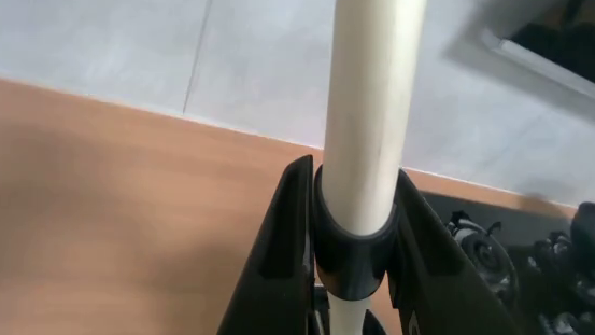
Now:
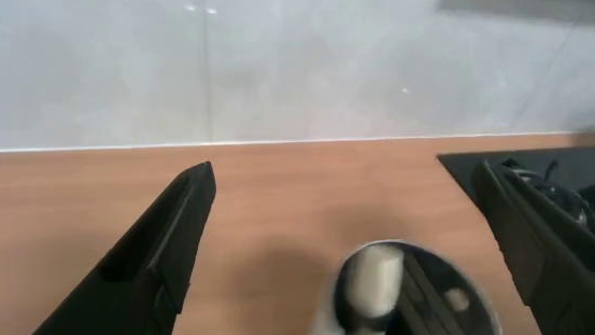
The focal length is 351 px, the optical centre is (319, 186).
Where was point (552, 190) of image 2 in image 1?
[489, 248]
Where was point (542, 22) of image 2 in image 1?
[529, 96]
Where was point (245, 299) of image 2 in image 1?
[176, 294]
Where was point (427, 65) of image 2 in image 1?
[416, 102]
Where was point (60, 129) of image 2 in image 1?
[19, 54]
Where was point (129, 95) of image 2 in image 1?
[108, 43]
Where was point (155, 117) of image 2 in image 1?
[130, 73]
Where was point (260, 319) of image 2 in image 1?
[186, 317]
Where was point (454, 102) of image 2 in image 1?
[429, 142]
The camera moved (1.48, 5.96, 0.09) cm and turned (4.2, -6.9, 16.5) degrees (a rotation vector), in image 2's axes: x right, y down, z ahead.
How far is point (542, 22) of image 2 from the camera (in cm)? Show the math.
Match in image 1: (529, 96)
Lens distortion: small
With the camera's turn undone = (529, 96) rotated by (-4.2, 6.9, -16.5) degrees = (551, 52)
Disparity in y = 52 - 22 = 30 px
Pixels from centre = 52 - 186 = -134 px
Depth = (focal length * move down - pixels from centre * move ahead) / disparity = (351 * 5.96 - (-134) * 0.09) / 30 = (2091.96 - (-12.06)) / 30 = 2104.02 / 30 = 70.1 cm
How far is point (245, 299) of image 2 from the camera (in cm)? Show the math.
Match in image 1: (176, 294)
Lens distortion: small
With the camera's turn undone = (176, 294) rotated by (-4.2, 6.9, -16.5) degrees = (259, 349)
Disparity in y = 349 - 299 = 50 px
Pixels from centre = 349 - 186 = 163 px
Depth = (focal length * move down - pixels from centre * move ahead) / disparity = (351 * 5.96 - 163 * 0.09) / 50 = (2091.96 - 14.67) / 50 = 2077.29 / 50 = 41.5 cm
